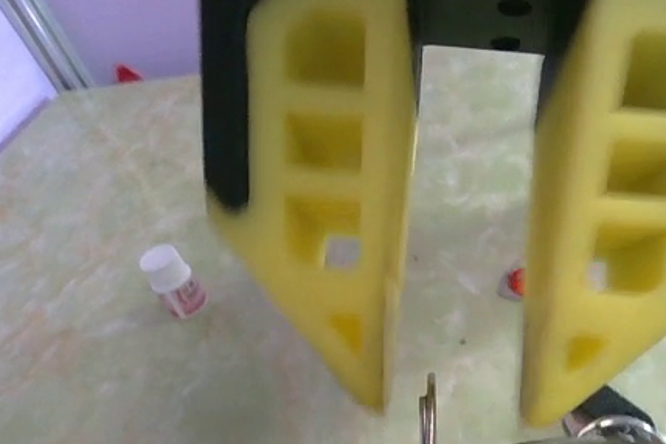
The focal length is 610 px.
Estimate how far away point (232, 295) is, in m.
0.449
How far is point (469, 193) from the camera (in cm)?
48.2
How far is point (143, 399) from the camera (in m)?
0.395
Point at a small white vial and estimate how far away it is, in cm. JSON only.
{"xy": [174, 283], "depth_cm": 41.9}
